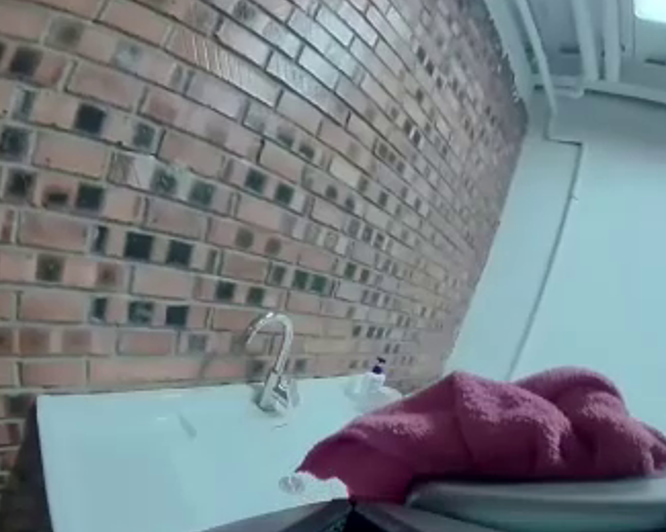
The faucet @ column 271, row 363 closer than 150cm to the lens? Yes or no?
Yes
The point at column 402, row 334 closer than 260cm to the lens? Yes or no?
Yes
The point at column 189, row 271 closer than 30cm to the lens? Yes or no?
No
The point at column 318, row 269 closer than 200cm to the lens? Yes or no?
Yes
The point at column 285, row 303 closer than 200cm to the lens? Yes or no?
Yes
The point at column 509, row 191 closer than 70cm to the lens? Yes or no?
No
